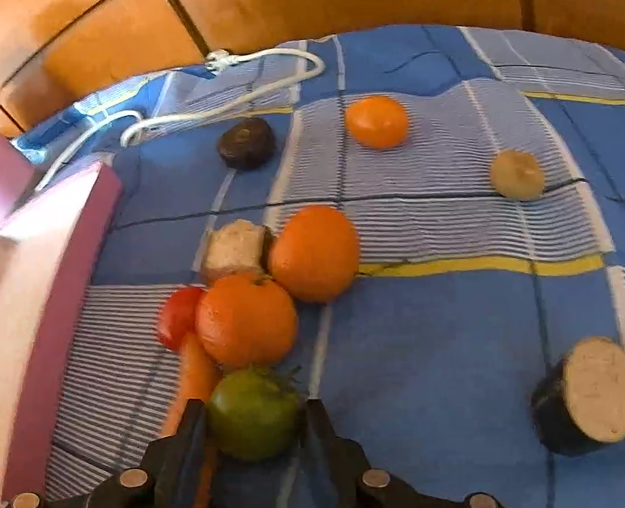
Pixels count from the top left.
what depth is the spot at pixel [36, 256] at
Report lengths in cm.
Around 25.4 centimeters.
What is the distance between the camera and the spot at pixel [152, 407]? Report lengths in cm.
Close to 13.8 centimeters.
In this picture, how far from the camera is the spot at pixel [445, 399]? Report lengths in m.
Roughly 0.114 meters.
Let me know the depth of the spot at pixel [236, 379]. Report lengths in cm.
Depth: 10.8 centimeters.
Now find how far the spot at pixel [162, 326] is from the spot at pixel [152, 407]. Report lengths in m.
Approximately 0.037 meters.
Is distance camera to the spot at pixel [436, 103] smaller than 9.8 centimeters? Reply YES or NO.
NO.
